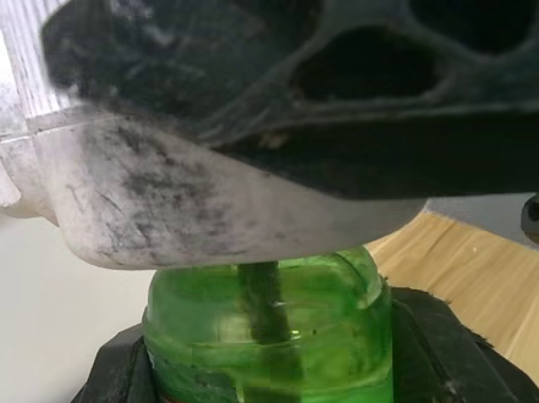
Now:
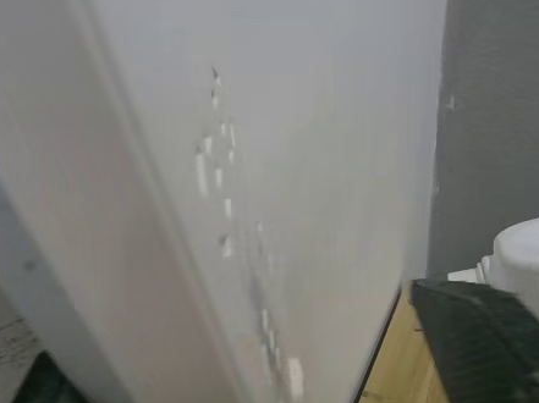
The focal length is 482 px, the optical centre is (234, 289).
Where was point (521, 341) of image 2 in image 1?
on the gripper
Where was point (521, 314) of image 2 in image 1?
on the gripper
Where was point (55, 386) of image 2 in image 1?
on the gripper
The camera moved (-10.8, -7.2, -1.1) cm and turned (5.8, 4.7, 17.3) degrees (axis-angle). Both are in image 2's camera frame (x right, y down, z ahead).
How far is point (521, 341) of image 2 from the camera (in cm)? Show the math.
Same point in image 1: it moves with the camera, so can't triangulate
Estimated depth ≈ 6.7 cm
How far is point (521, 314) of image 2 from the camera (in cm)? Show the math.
Same point in image 1: it moves with the camera, so can't triangulate
Estimated depth ≈ 7.3 cm
